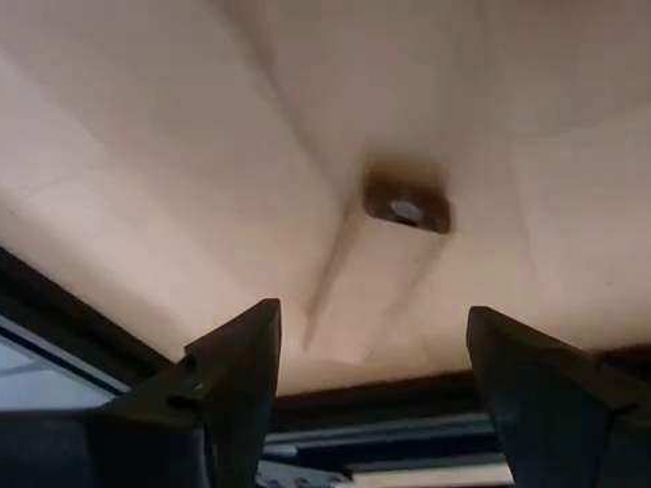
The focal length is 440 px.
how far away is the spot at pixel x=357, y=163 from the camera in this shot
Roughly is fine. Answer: roughly 4 in
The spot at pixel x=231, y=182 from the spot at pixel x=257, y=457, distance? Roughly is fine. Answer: roughly 3 in
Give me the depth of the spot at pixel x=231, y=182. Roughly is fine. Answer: roughly 5 in
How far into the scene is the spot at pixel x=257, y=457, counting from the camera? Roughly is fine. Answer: roughly 3 in
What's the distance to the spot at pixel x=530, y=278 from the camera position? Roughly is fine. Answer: roughly 5 in
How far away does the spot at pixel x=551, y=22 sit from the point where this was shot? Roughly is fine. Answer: roughly 3 in
